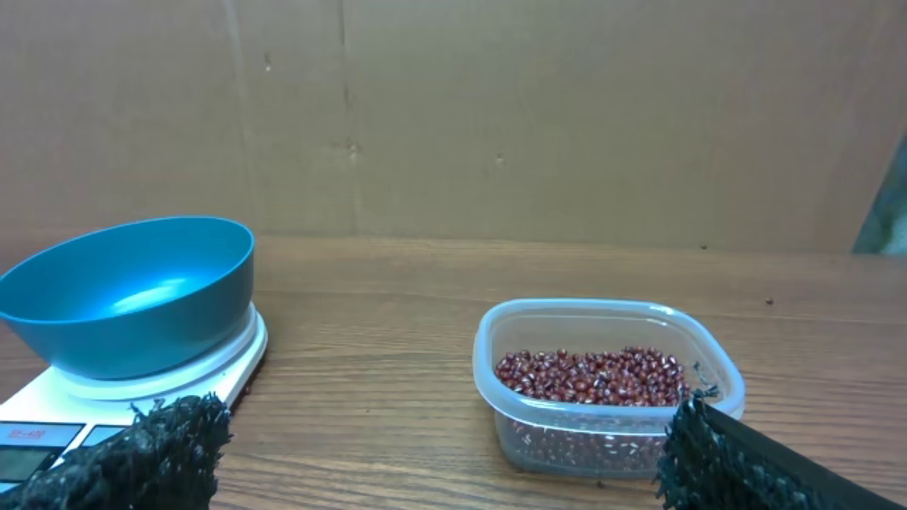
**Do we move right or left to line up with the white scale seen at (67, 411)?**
Easy: left.

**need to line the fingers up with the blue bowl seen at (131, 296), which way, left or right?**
Easy: left.

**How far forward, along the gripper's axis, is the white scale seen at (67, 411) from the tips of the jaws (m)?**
The white scale seen at (67, 411): 0.166 meters.

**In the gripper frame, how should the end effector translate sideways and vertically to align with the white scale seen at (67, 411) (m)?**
The gripper should go 0.264 meters to the left and 0.159 meters down.

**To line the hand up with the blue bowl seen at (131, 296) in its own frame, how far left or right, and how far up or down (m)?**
The sideways and vertical offset from the gripper's axis to the blue bowl seen at (131, 296) is 0.282 meters to the left and 0.131 meters down.

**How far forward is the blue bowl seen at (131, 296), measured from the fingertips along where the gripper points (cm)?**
27.5 centimeters in the pointing direction.

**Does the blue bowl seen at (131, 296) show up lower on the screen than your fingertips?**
No.

